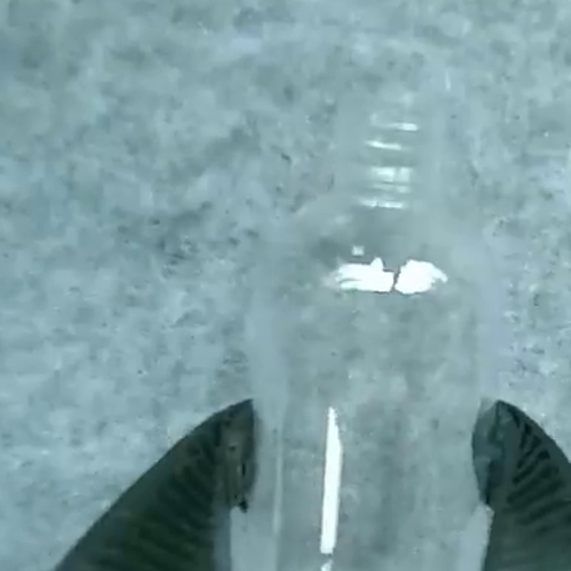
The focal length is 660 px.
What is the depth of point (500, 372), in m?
0.134
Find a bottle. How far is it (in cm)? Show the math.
Pixel: (370, 326)
Opposite edges: (252, 352), (484, 352)
Apparent span = 484 − 252 = 232 px
Actual span ≈ 4.5 cm
Depth = focal length × actual span ÷ apparent span = 660 × 4.5 ÷ 232 = 12.8 cm
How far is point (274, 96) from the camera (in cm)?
12.1
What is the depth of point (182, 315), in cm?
12.7
